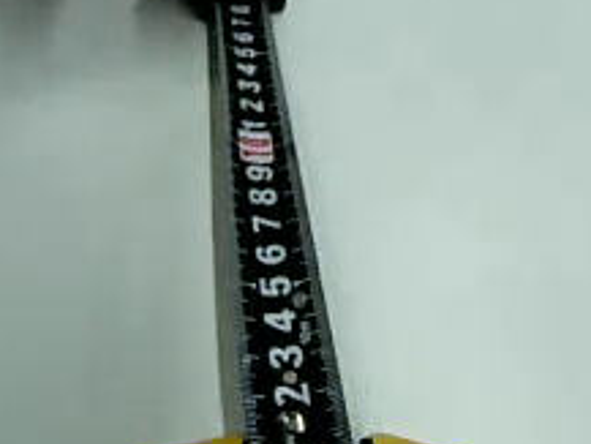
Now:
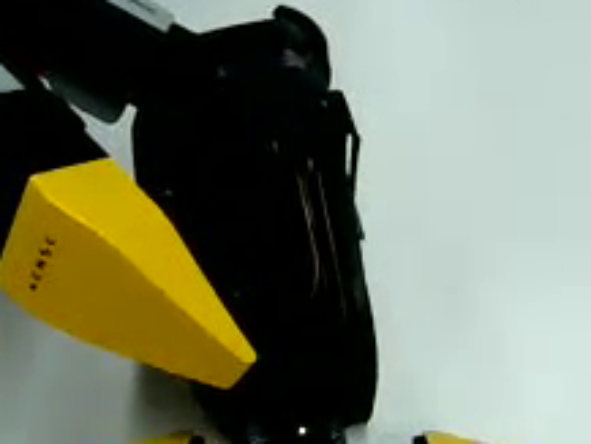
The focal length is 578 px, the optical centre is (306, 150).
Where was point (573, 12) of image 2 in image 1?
out of view
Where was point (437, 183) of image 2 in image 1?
out of view
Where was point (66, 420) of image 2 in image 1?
[83, 30]
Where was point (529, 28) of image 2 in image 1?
out of view
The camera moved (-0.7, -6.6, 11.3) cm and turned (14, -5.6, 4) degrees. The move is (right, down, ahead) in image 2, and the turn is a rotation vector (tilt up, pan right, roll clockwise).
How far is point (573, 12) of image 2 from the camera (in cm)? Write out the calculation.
In image 1: out of view, so can't triangulate
Estimated depth ≈ 30.9 cm
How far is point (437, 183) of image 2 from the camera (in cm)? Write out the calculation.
In image 1: out of view, so can't triangulate
Estimated depth ≈ 20.8 cm
